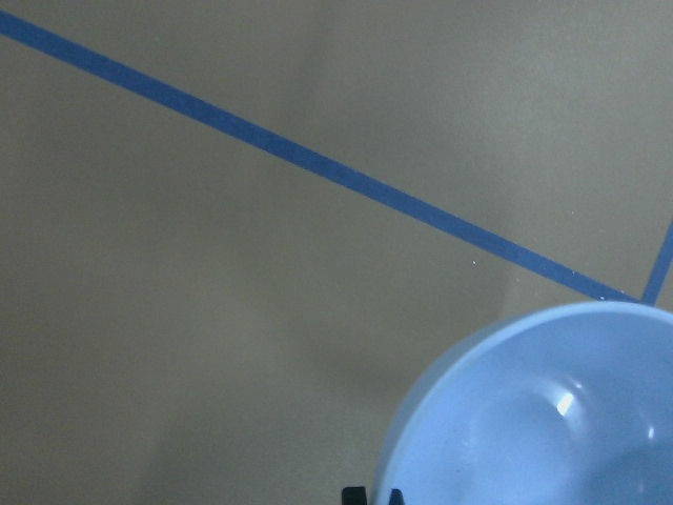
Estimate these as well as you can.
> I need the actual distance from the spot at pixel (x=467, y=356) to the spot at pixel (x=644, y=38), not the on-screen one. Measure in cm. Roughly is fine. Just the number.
21
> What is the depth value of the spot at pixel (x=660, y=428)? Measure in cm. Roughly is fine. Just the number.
19
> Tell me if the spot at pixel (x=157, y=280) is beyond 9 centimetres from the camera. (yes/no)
Yes
